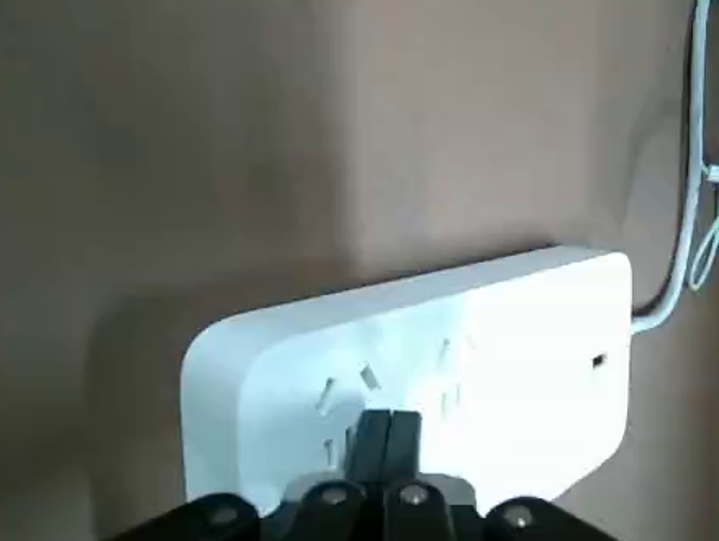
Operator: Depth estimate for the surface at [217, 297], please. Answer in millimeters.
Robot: ~161 mm
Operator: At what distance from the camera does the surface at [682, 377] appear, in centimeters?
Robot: ~38.8 cm
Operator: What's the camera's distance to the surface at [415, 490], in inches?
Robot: ~4.4 in
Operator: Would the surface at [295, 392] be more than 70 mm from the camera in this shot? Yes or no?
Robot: yes
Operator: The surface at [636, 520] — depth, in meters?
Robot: ~0.360 m
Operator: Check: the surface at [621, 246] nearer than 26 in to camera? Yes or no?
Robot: yes
